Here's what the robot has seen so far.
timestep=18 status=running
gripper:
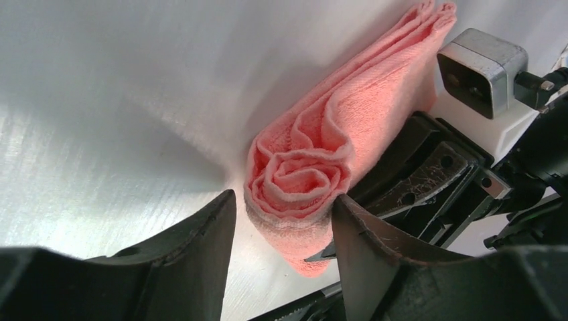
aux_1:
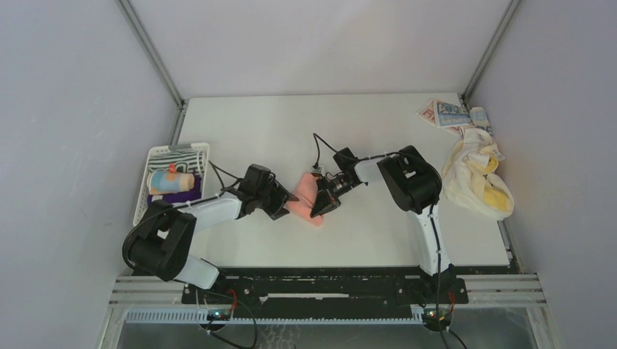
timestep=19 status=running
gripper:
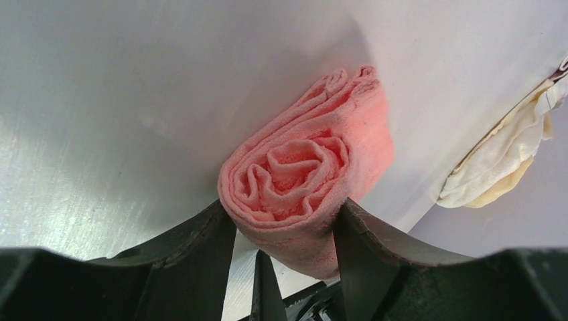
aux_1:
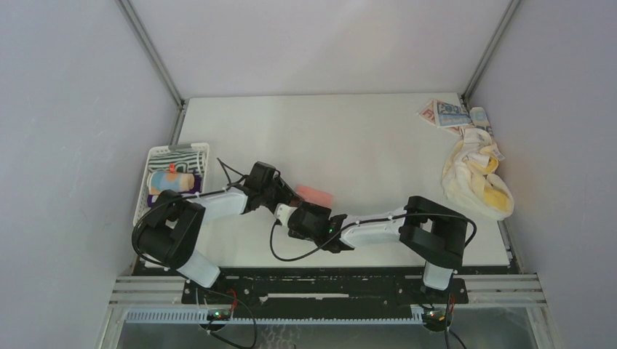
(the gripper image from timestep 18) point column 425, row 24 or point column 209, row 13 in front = point column 209, row 13
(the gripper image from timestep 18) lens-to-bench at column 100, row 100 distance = 9.1 cm
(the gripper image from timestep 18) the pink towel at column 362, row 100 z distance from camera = 15.2 cm
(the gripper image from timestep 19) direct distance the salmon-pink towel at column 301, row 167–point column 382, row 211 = 30.7 cm
